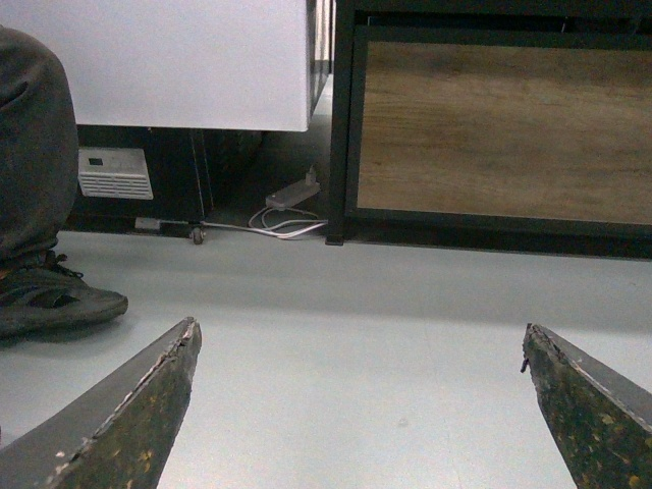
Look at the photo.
The 3D distance between the spot at pixel (405, 54) and the spot at pixel (450, 446) comes to 0.797 m.
From the lens, the spot at pixel (450, 446) is about 0.645 m away.
Between the spot at pixel (588, 367) and the spot at pixel (212, 233), the one lying at greater depth is the spot at pixel (212, 233).
